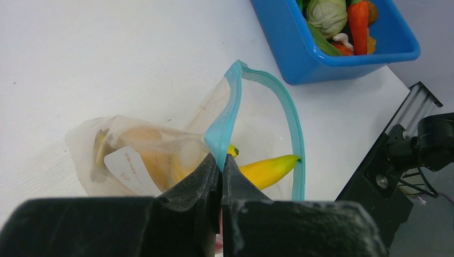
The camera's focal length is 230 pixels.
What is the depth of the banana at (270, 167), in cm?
24.0
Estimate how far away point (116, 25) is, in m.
0.417
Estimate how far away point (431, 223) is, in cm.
49.1
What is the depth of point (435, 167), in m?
0.423
